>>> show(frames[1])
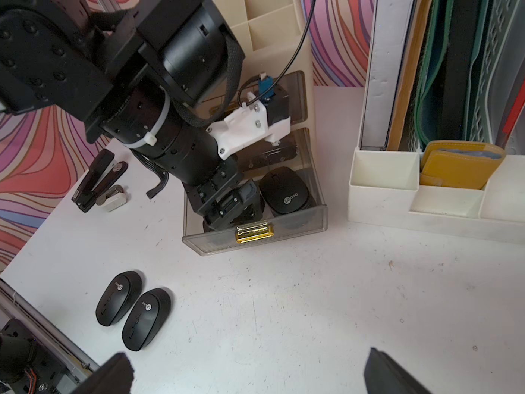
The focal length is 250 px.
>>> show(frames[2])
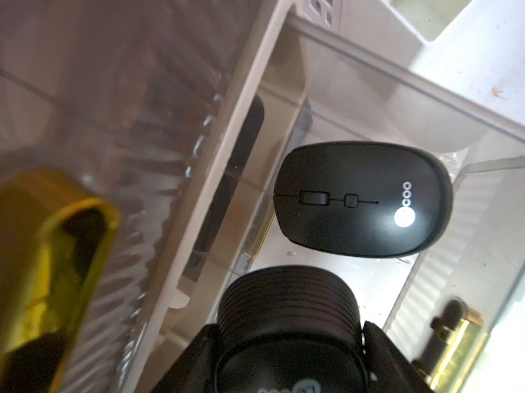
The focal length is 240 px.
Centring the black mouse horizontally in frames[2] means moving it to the left.
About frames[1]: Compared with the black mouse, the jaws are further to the right in the image.
